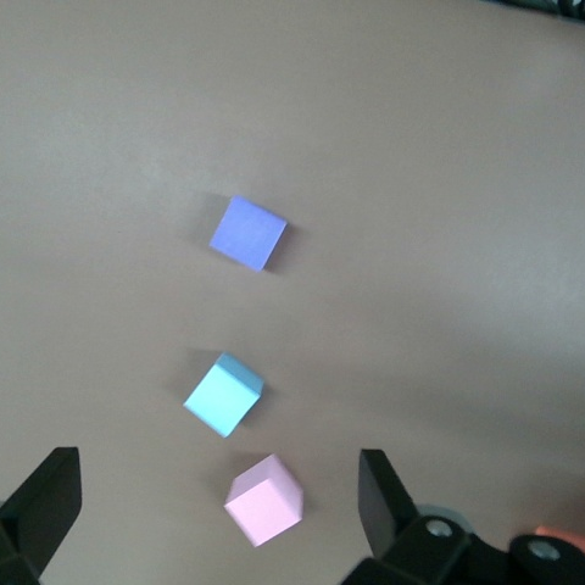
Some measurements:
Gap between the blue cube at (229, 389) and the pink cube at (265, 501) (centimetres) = 6.2
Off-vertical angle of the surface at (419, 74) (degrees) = 90
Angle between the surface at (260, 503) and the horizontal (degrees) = 1
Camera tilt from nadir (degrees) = 6
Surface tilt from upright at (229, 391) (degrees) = 88
